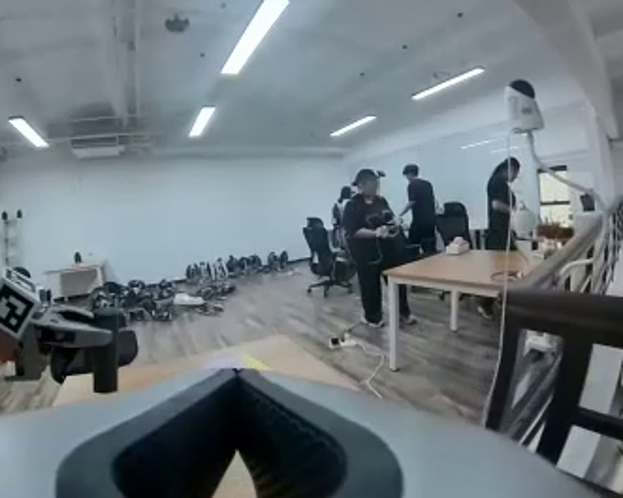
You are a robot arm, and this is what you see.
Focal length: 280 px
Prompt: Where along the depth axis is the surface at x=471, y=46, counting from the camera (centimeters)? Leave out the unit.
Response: 372.6

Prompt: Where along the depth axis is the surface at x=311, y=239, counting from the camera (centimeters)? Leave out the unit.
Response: 406.2

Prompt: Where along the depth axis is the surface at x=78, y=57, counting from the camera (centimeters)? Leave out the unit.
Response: 220.4

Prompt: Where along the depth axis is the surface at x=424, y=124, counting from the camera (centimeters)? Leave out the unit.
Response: 530.9

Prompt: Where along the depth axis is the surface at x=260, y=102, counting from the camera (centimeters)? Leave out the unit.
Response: 527.3

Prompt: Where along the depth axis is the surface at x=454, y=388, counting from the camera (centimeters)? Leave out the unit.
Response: 180.7

